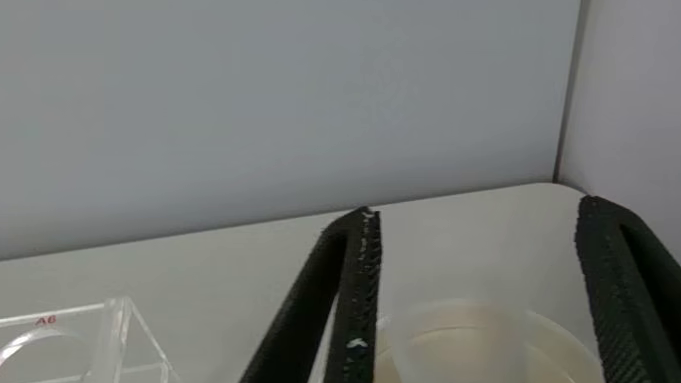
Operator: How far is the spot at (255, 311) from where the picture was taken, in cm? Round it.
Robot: Estimated at 30 centimeters.
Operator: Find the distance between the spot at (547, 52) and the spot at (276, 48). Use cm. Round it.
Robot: Looks like 12 centimeters.
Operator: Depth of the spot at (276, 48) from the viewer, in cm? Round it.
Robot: Estimated at 29 centimeters.
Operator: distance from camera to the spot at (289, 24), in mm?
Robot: Roughly 284 millimeters.
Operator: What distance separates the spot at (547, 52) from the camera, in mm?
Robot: Estimated at 303 millimeters.
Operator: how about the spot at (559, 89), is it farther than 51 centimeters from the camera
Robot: no
